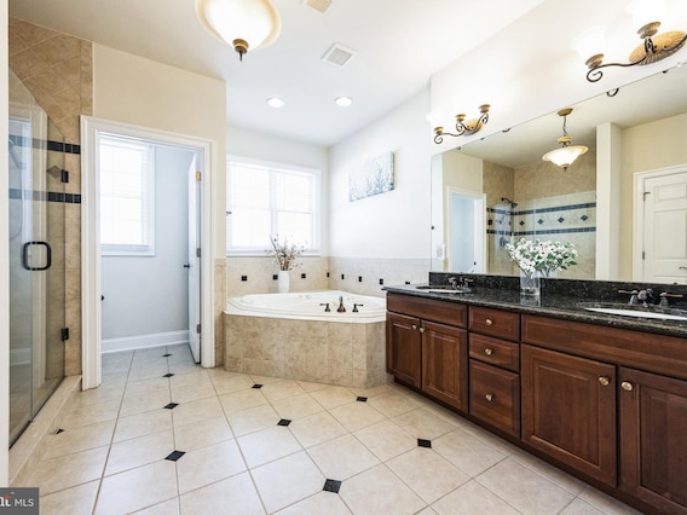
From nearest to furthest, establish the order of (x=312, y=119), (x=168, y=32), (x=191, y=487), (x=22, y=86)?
(x=191, y=487)
(x=22, y=86)
(x=168, y=32)
(x=312, y=119)

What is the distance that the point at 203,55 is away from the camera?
8.18 feet

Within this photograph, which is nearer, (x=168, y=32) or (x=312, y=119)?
(x=168, y=32)

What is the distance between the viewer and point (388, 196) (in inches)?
133

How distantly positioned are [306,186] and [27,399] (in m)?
3.47

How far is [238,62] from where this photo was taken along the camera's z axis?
2.56 m

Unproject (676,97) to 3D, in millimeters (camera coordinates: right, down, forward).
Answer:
(1665, -801, 1493)

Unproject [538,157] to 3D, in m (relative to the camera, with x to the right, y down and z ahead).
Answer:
(1.33, -0.68, 2.02)

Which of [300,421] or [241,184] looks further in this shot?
[241,184]

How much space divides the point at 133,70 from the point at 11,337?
7.32ft

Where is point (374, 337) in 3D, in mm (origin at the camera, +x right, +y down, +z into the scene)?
(255, 667, 2468)

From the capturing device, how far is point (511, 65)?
2167 millimetres

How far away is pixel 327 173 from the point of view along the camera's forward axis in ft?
14.6

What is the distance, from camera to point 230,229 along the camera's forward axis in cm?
377

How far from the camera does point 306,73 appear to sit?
2.69 m

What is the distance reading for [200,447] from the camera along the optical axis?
5.49ft

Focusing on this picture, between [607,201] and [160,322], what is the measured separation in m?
4.33

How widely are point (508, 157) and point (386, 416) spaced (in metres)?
2.06

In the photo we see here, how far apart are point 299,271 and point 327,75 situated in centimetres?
241

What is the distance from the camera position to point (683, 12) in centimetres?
145

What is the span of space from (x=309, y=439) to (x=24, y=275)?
6.78ft

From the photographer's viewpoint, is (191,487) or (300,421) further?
(300,421)

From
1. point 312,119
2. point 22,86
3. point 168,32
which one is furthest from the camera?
point 312,119
